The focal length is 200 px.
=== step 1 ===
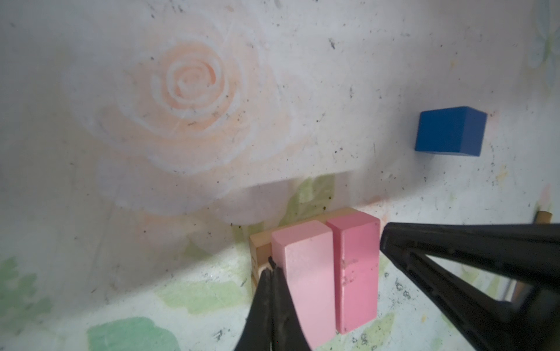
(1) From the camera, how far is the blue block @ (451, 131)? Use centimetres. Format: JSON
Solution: {"result_cm": 13.9}
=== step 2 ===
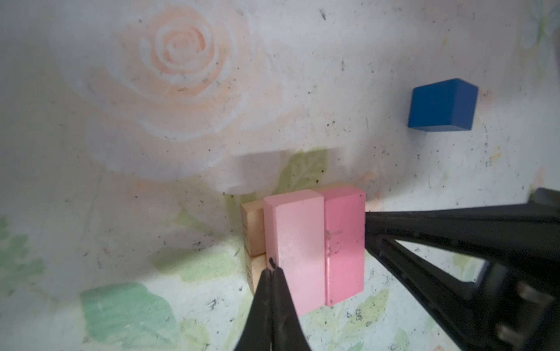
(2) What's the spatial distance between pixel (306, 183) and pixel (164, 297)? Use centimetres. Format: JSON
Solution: {"result_cm": 10.2}
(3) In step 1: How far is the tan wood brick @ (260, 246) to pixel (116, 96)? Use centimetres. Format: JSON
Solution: {"result_cm": 9.3}
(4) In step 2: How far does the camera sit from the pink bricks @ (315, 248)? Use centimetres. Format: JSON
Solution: {"result_cm": 10.4}
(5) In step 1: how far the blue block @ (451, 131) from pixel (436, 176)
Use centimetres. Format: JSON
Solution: {"result_cm": 5.5}
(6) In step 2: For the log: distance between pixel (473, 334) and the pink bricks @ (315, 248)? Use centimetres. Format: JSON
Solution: {"result_cm": 7.7}
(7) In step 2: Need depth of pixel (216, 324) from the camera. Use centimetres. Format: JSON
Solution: {"result_cm": 12.0}
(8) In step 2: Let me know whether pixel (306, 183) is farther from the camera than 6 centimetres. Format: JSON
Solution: {"result": true}
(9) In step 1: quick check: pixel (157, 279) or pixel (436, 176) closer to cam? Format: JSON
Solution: {"result": "pixel (157, 279)"}
